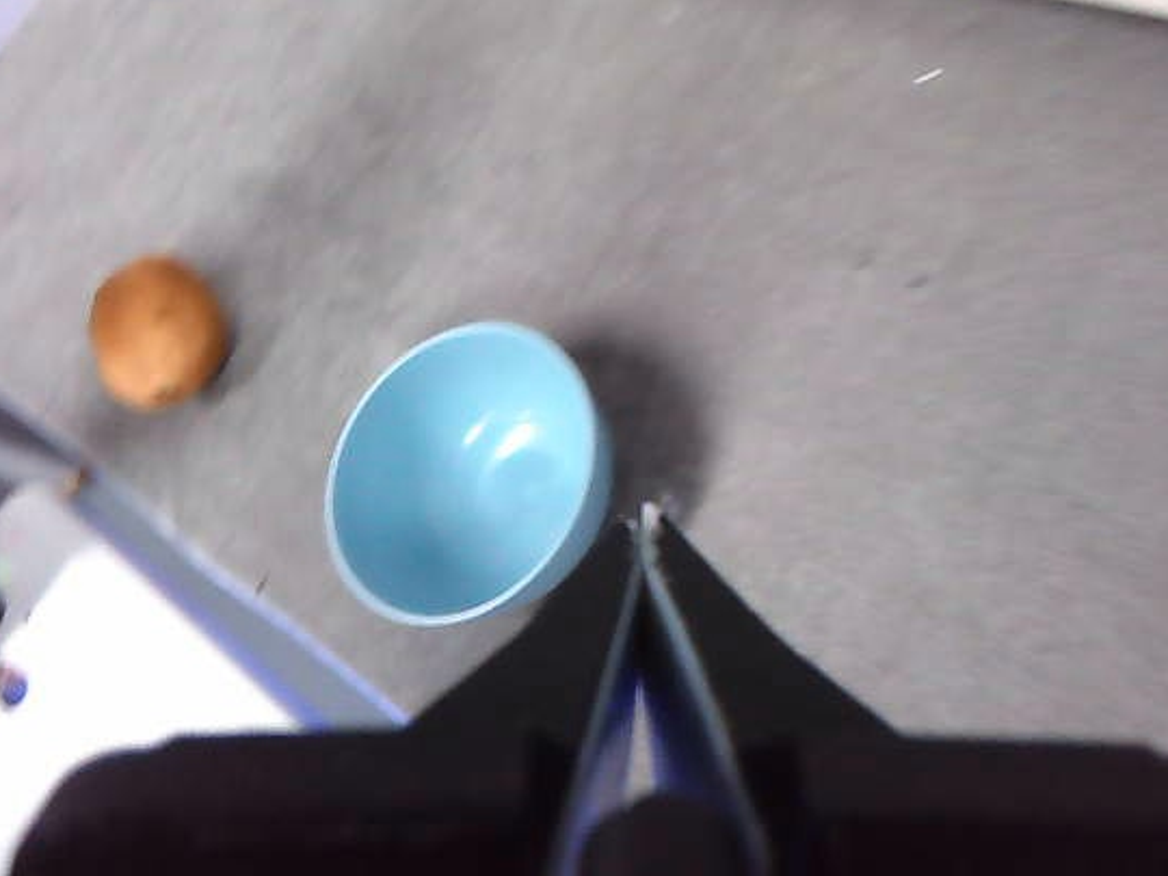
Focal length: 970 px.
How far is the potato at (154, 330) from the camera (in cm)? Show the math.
Actual size ≈ 7.6 cm
Edges: (124, 269), (187, 397)
Apparent size = sqrt((187 - 124)^2 + (397 - 269)^2) = 143 px
Distance from the camera = focal length * actual size / apparent size = 970 * 7.6 / 143 = 51.6 cm
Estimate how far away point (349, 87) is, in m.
0.58
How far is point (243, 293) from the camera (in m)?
0.55
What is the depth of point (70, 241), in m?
0.64
